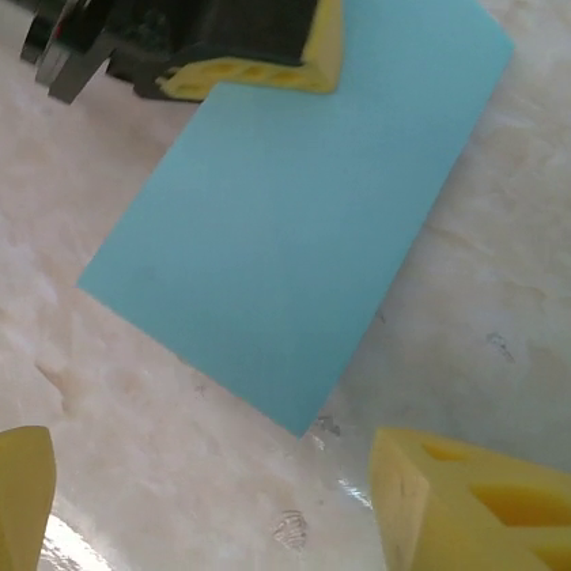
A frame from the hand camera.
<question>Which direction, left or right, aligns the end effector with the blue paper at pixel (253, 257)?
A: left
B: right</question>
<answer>B</answer>
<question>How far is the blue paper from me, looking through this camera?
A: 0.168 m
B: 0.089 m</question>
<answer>A</answer>
